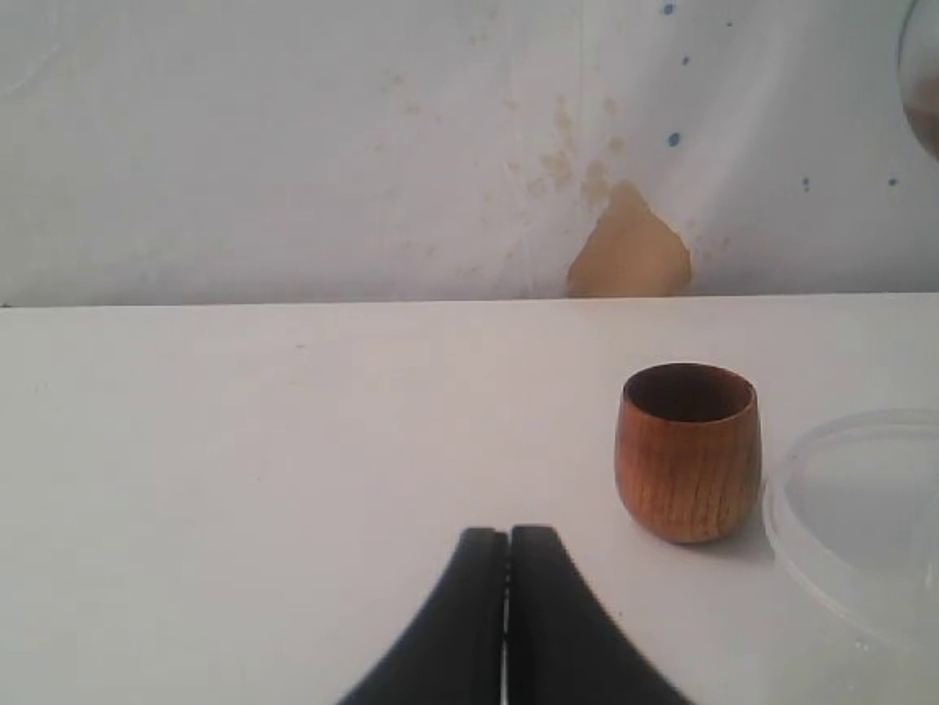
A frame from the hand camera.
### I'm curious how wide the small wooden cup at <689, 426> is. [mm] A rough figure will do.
70 mm.

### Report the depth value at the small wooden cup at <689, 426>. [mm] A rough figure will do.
378 mm.

